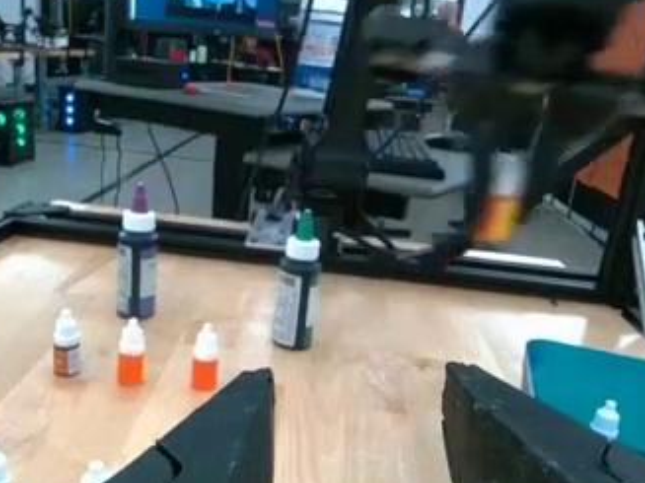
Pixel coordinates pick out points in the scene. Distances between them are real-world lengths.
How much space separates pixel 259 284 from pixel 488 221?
39.6cm

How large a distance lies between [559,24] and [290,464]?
0.290 m

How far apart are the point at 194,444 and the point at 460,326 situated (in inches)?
24.12

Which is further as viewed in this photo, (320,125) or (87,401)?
(320,125)

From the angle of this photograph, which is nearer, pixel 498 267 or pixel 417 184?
pixel 498 267

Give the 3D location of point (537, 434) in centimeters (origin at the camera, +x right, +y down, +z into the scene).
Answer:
(2.6, 2.3, 7.7)

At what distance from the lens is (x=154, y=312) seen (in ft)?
1.948

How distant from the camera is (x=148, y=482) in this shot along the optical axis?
0.064 m

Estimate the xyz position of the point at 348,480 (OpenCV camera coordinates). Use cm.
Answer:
(1.6, 14.8, 38.9)

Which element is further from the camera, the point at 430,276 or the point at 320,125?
the point at 430,276

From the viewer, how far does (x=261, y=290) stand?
2.266 ft

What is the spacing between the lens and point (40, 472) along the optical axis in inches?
13.96

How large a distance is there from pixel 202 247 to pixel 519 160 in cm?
50.4

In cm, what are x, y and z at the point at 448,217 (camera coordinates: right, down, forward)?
(20.4, -3.7, 105.4)

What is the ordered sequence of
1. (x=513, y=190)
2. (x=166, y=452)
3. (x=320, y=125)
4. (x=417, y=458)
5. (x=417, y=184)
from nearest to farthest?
(x=166, y=452) < (x=513, y=190) < (x=417, y=458) < (x=320, y=125) < (x=417, y=184)

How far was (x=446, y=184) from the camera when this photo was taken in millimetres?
1061

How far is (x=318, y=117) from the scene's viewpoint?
0.719 meters

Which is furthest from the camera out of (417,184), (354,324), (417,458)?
(417,184)

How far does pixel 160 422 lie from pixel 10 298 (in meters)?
0.254

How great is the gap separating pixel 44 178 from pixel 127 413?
347.1 cm

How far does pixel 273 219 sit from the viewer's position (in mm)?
880

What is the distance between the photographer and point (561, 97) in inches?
13.29

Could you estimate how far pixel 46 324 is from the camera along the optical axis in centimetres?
54.2
